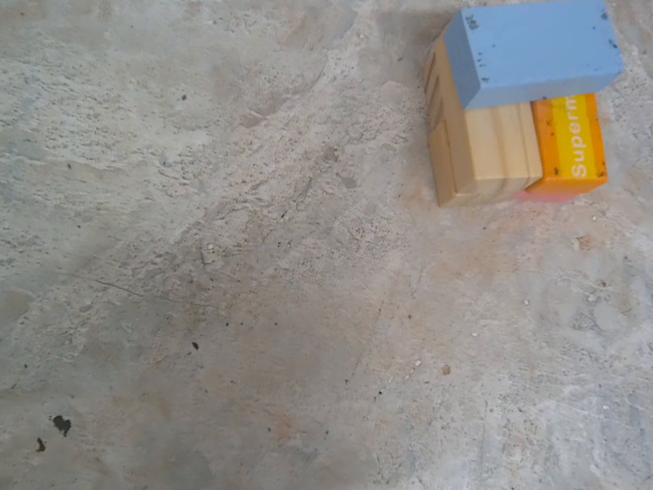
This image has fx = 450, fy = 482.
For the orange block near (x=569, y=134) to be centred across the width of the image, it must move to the left.
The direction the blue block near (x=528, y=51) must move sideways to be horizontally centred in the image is left.
